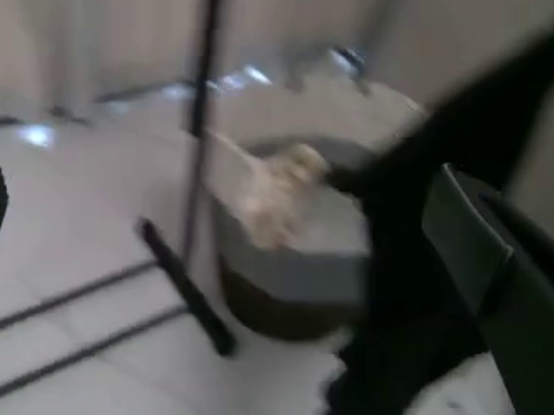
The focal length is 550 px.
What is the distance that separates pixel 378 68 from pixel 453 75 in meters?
0.260

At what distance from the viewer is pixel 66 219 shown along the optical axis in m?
1.312

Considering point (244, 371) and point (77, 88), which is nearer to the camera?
point (244, 371)

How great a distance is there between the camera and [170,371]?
108.9 centimetres

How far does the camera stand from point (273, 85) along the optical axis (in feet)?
3.575

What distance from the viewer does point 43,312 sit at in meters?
1.107

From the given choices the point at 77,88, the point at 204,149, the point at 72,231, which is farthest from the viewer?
the point at 77,88

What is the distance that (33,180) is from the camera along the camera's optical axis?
54.48 inches

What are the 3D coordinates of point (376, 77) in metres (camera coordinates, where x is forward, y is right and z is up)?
(1.887, 0.317, 0.429)

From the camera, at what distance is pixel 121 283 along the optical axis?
1.209m

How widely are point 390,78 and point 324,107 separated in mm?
775

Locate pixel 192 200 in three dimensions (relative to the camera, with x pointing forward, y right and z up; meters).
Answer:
(1.049, -0.165, 0.012)

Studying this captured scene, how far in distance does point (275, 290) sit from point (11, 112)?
3.192 ft

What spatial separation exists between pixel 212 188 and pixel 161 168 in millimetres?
556

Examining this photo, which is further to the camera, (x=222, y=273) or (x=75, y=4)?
(x=75, y=4)

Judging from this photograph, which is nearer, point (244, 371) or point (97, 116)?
point (244, 371)

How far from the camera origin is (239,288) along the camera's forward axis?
3.683ft

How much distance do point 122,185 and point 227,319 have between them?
493 mm

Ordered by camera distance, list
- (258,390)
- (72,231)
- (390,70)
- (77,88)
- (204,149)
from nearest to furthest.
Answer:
(204,149) < (258,390) < (72,231) < (77,88) < (390,70)

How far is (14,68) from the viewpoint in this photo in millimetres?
1420

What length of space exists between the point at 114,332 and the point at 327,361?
0.454 metres

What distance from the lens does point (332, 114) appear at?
3.821ft

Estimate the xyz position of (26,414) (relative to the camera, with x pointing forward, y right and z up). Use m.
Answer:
(0.953, -0.464, -0.388)
